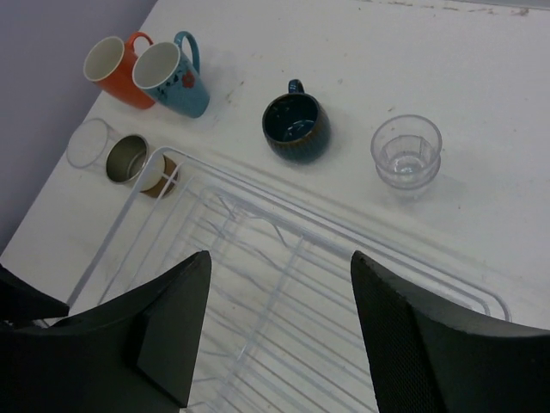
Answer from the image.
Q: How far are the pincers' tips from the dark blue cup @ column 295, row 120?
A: 13.9 in.
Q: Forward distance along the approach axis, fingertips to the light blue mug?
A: 13.9 in.
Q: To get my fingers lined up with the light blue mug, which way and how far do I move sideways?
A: 6.3 in left.
